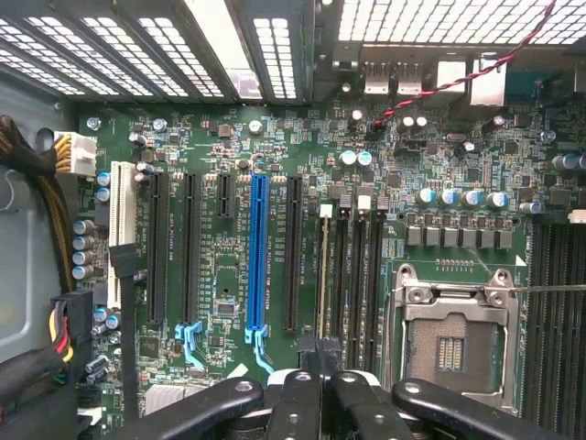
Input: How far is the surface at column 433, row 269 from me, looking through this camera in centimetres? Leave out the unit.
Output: 21.4
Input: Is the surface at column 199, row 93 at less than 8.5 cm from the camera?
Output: No.
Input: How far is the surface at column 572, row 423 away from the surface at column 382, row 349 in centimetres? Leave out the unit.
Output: 11.8
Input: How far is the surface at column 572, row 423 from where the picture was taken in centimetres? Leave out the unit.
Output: 20.9
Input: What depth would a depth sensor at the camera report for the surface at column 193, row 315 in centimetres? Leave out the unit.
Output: 21.7
